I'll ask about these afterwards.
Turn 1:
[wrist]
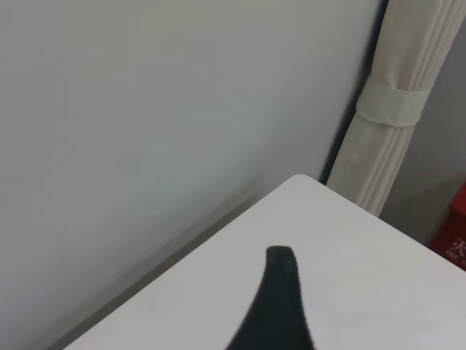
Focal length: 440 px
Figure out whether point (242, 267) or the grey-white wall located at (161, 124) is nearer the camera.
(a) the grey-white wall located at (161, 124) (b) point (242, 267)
(a) the grey-white wall located at (161, 124)
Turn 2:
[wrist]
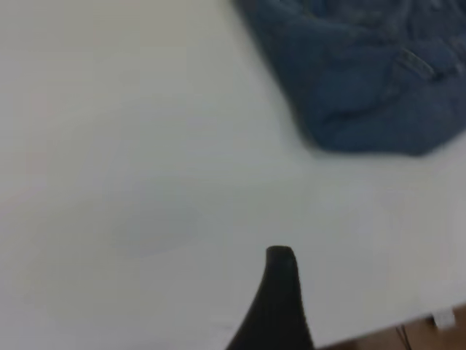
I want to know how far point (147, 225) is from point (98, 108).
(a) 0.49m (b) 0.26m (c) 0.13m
(c) 0.13m
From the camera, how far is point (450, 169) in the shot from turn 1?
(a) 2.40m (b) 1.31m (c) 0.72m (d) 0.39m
(b) 1.31m
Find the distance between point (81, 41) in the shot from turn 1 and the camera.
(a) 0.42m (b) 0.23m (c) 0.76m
(a) 0.42m
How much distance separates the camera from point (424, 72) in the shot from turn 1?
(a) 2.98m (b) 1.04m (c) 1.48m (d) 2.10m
(b) 1.04m
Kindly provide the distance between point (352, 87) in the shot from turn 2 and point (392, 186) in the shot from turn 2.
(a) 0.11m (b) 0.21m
(a) 0.11m
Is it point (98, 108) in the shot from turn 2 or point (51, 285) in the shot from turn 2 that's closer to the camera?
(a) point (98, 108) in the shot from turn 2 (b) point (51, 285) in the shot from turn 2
(b) point (51, 285) in the shot from turn 2
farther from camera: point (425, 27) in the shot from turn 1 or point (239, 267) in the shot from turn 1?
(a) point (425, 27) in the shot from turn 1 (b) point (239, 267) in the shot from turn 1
(a) point (425, 27) in the shot from turn 1
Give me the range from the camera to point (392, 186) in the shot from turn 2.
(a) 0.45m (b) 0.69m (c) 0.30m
(a) 0.45m
